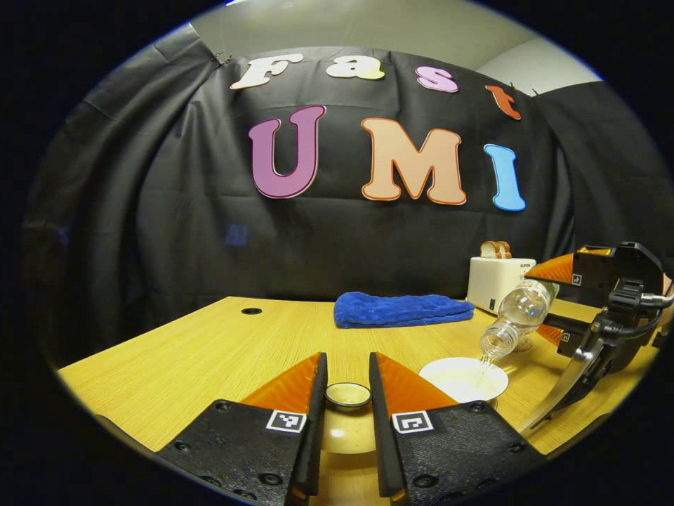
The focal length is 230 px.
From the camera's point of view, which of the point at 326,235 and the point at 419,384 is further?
the point at 326,235

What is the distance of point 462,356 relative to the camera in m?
0.277

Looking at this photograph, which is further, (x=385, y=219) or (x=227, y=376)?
(x=385, y=219)

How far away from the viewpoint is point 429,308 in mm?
494

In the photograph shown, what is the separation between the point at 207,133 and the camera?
561 millimetres

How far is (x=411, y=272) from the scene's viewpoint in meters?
0.636

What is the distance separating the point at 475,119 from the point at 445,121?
0.155 meters

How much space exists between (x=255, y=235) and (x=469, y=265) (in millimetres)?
673

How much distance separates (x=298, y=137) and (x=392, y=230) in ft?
1.349

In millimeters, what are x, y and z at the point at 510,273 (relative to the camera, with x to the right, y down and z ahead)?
(399, 53, 406)

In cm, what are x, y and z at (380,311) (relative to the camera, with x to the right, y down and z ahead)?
(10.0, 15.3, 49.2)

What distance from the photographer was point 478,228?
62.0 centimetres

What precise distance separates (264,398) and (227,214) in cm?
65.1

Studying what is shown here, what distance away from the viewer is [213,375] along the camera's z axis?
0.213m

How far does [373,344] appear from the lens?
14.07 inches

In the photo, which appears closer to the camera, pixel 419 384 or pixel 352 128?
pixel 419 384

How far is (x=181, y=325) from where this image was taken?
36.1 cm

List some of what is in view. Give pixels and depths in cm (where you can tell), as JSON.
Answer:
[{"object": "white toaster", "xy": [498, 281], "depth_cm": 43.8}, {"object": "folded blue towel", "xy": [401, 309], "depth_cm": 50.1}, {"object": "teacup lid", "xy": [348, 397]}, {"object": "wooden table", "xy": [196, 359], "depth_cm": 24.3}, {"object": "bottle", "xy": [519, 312]}]
